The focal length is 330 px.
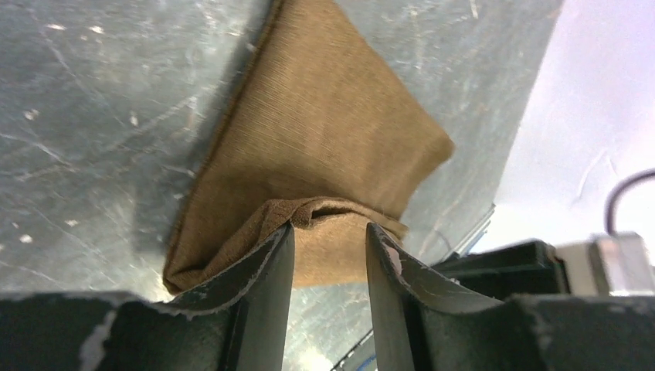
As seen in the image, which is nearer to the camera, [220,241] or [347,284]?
[220,241]

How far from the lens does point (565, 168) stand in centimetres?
64.7

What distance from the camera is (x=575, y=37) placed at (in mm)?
566

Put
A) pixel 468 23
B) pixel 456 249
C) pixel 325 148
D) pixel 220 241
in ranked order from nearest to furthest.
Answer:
1. pixel 220 241
2. pixel 325 148
3. pixel 468 23
4. pixel 456 249

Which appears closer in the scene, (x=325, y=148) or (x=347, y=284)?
(x=325, y=148)

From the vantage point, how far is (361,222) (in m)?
0.25

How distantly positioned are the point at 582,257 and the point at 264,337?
0.25 metres

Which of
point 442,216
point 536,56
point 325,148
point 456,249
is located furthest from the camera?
point 456,249

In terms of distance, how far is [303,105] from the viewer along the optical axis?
0.18 meters

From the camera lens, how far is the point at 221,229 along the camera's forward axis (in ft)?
0.58

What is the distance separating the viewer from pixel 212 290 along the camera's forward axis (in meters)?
0.08

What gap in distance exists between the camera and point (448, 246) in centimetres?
57.8

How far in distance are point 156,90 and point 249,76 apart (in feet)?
0.14

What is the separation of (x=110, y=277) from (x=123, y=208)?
33 millimetres

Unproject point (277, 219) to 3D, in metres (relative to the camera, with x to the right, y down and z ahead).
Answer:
(-0.030, 0.018, 0.181)

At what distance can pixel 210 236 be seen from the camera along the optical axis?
0.570ft

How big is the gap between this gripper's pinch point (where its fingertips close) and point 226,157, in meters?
0.06

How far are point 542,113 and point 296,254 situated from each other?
2.073 ft

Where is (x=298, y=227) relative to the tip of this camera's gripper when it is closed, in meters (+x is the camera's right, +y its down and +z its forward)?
(-0.018, 0.006, 0.048)

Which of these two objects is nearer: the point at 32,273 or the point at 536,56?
the point at 32,273

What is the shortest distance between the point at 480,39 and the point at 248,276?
36.0 centimetres

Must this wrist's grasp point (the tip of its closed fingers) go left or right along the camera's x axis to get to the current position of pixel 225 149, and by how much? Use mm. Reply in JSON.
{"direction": "left", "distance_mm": 50}

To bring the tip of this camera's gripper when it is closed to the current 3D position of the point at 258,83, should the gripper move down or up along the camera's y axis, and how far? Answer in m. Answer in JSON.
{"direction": "up", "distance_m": 0.067}

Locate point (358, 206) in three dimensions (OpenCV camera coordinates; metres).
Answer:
(0.019, 0.015, 0.252)

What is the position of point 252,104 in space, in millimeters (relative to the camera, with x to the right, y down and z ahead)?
(-39, -39, 160)

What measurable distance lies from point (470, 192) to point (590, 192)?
0.28 m

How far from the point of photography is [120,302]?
0.109ft
